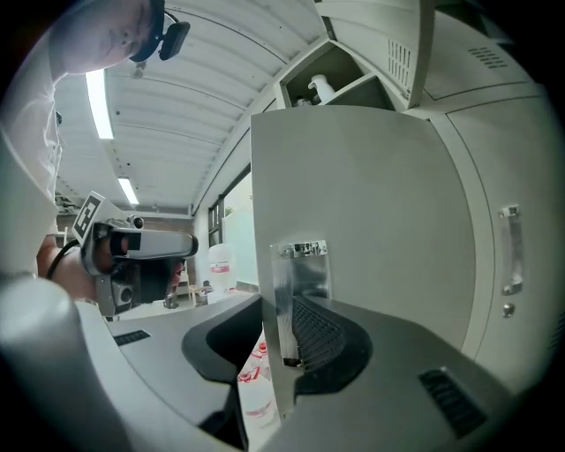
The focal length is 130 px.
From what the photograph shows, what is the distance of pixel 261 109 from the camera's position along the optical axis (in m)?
1.15

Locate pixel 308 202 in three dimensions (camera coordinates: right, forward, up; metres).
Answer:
(0.026, 0.113, 0.023)

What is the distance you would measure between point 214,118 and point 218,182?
1249 millimetres

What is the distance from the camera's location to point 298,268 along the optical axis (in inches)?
4.16

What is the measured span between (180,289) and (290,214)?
14.757ft

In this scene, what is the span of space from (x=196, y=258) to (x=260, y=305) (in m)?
4.37

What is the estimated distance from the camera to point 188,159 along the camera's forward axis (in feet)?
6.34

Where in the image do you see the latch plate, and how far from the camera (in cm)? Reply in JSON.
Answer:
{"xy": [299, 283], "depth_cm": 10.4}

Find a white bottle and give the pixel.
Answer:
[320, 89]

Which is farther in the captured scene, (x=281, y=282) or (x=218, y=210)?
(x=218, y=210)

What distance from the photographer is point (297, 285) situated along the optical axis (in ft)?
0.34

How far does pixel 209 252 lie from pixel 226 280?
0.32 meters

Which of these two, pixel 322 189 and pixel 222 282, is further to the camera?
pixel 222 282

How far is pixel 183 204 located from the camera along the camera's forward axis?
3.60 metres

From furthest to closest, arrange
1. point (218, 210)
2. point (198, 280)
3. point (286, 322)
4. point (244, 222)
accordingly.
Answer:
point (198, 280), point (218, 210), point (244, 222), point (286, 322)

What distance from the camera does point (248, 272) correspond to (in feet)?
6.70

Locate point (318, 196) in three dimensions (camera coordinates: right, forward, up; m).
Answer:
(0.035, 0.113, 0.029)

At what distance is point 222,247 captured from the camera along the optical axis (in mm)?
1263

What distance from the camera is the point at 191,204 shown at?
12.271 ft
